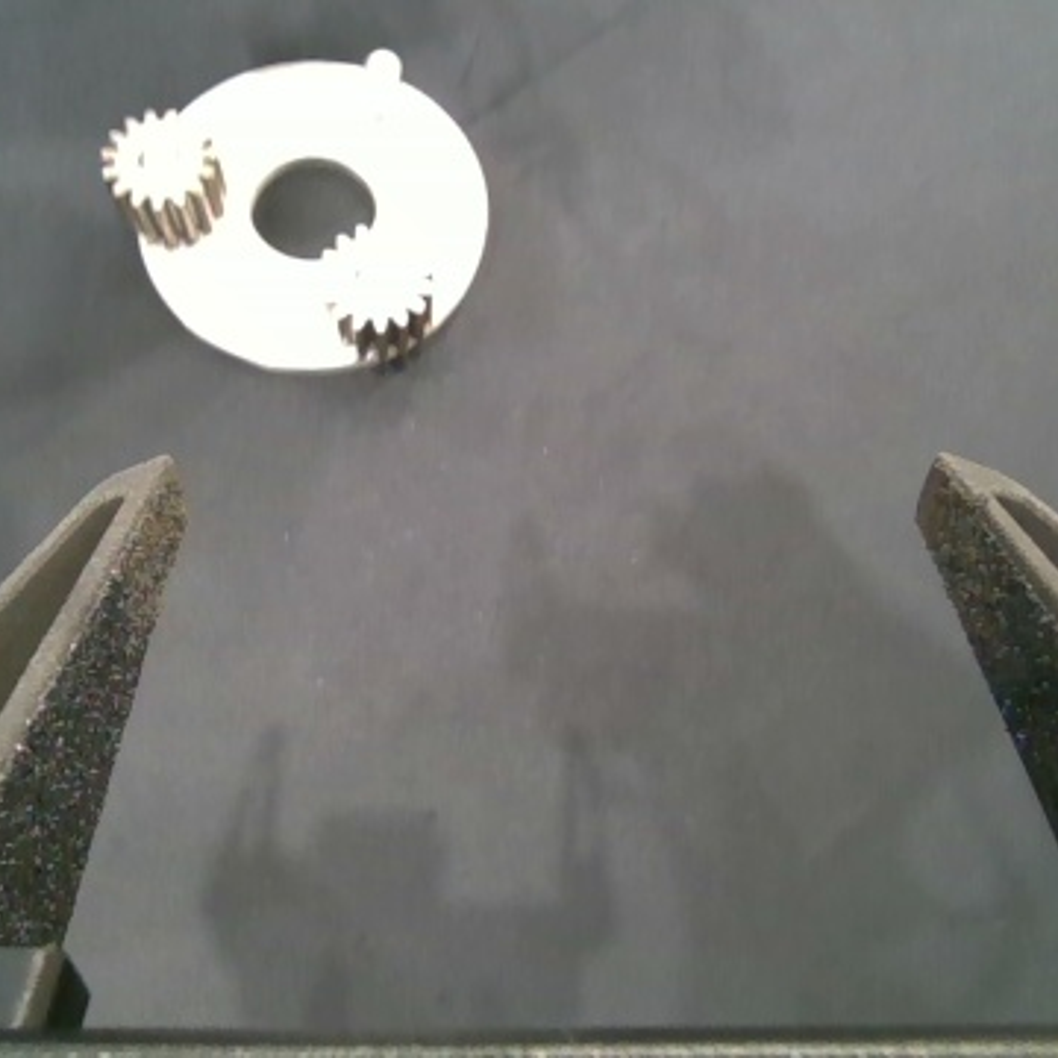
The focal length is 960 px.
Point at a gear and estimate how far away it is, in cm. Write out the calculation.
Position in the image: (166, 180)
Edges: (121, 208), (213, 146)
Size in pixels = √((213 − 121)² + (208 − 146)²) = 111 px
True size ≈ 4.2 cm
Distance = focal length × true size ÷ size in pixels = 960 × 4.2 ÷ 111 = 36.3 cm
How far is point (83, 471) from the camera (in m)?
0.351
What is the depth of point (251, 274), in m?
0.368
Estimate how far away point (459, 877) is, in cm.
32.1
